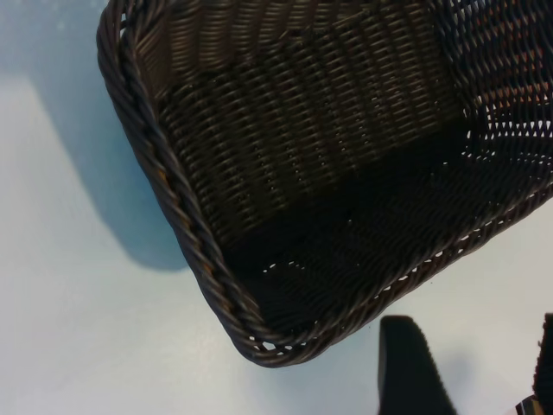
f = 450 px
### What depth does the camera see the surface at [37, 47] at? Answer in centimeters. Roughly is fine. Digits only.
24

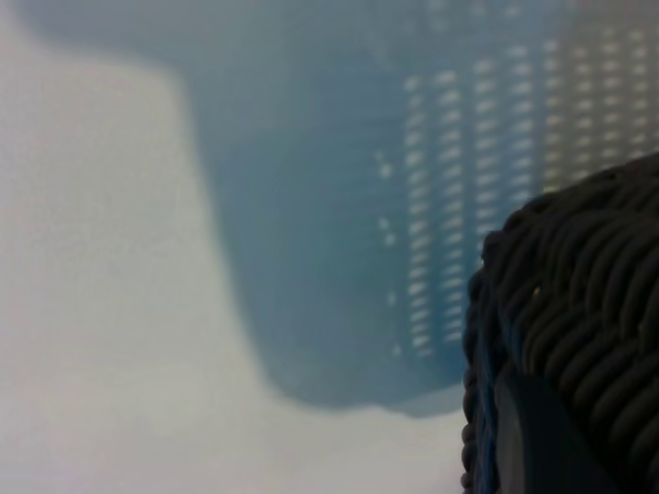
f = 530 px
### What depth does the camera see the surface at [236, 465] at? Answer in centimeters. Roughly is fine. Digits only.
20

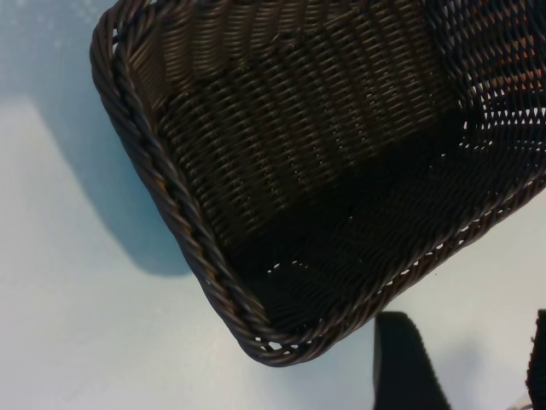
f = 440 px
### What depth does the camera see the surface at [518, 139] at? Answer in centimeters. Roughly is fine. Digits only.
31

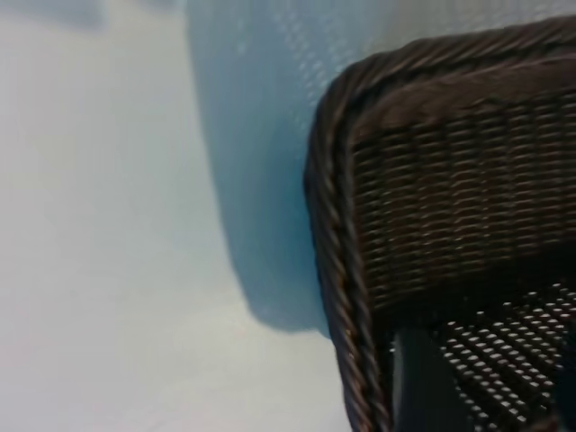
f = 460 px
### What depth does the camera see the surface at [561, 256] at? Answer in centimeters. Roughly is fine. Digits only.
29

